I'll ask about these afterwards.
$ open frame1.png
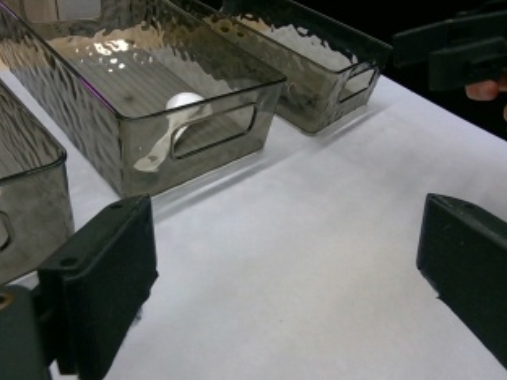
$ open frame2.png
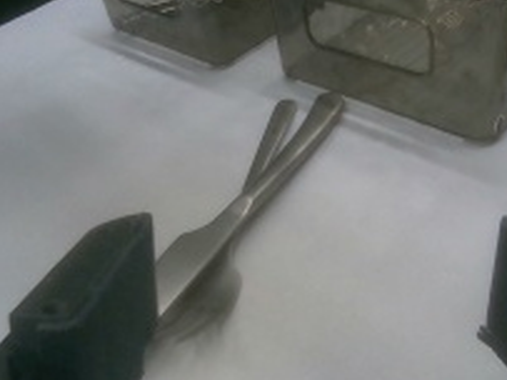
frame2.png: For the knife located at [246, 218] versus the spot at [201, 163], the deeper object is the spot at [201, 163].
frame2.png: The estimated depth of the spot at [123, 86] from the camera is 39.9 cm.
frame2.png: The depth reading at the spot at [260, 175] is 28.2 cm.
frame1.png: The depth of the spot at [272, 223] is 28.2 cm.
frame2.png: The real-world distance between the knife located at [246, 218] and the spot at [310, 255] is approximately 3.6 cm.
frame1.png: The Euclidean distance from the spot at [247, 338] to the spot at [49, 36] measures 37.7 cm.
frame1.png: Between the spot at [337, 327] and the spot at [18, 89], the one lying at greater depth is the spot at [18, 89].
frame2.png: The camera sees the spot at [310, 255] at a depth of 24.4 cm.
